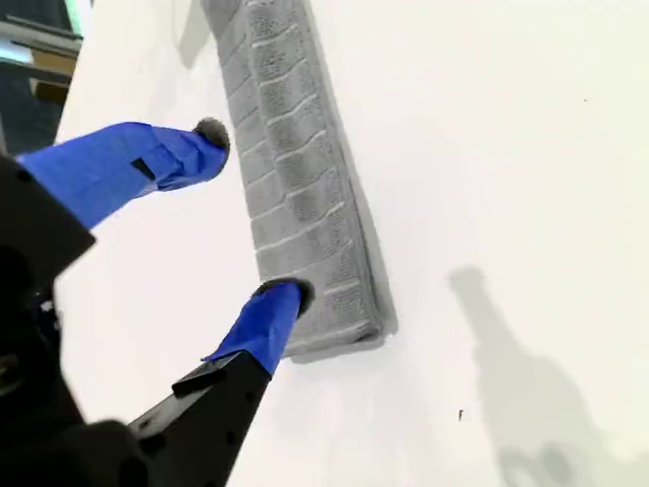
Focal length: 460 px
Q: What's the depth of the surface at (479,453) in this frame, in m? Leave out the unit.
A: 0.226
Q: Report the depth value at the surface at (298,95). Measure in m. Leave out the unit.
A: 0.325
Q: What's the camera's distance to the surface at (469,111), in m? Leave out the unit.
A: 0.234
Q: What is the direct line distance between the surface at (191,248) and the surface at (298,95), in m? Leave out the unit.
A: 0.221
